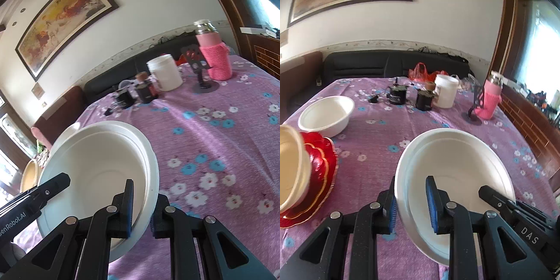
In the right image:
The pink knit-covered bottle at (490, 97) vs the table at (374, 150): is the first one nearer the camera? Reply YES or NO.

NO.

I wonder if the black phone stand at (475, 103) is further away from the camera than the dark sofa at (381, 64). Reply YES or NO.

NO.

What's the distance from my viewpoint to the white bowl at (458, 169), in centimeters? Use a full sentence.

The white bowl at (458, 169) lies at roughly 15.7 cm from the camera.

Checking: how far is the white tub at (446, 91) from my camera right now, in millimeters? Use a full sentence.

From where the picture was taken, the white tub at (446, 91) is about 420 mm away.

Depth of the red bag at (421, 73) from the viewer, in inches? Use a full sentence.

The range from the camera to the red bag at (421, 73) is 40.9 in.

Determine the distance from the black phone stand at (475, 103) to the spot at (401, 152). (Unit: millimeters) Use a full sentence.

A string stretched from the black phone stand at (475, 103) to the spot at (401, 152) would measure 299 mm.

